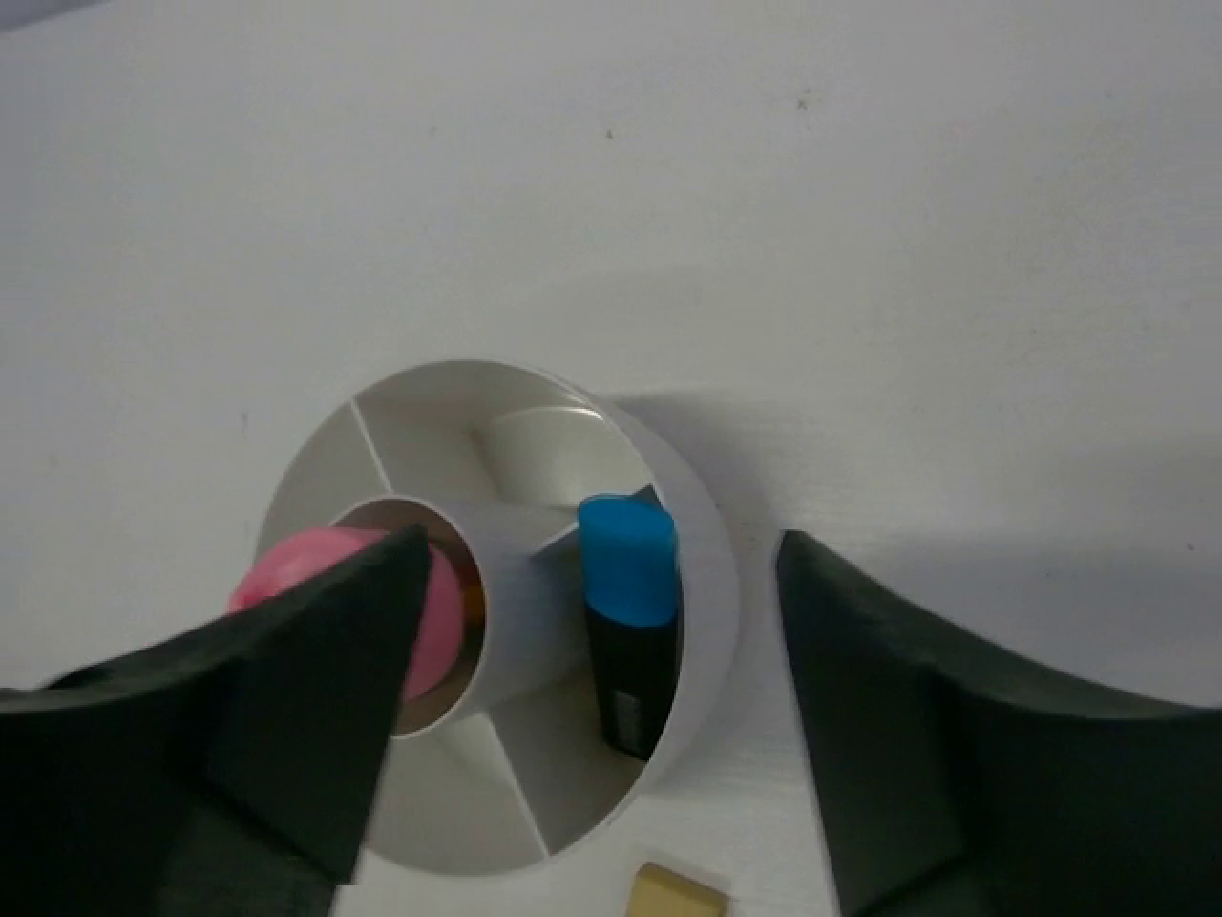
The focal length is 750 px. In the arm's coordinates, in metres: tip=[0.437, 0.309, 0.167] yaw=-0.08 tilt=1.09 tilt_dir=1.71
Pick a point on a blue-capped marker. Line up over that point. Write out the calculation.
Blue-capped marker: pixel (631, 543)
Where the gripper would land: (674, 557)
Gap right in the picture ≈ -0.010 m
Gap up in the picture ≈ 0.003 m
Picture right, in the arm's axes = (cos(yaw), sin(yaw)) = (cos(-0.08), sin(-0.08)) = (0.997, -0.080)
Picture up, in the arm's axes = (-sin(yaw), cos(yaw)) = (0.080, 0.997)
Move = gap right · picture right + gap up · picture up = -0.010 · (0.997, -0.080) + 0.003 · (0.080, 0.997) = (-0.010, 0.004) m
Goal = tip + move = (0.437, 0.309) + (-0.010, 0.004) = (0.427, 0.313) m
Length of the move = √((-0.010)² + 0.004²) = 0.011 m
Already lined up (within 0.02 m)? 0.011 < 0.02, so yes
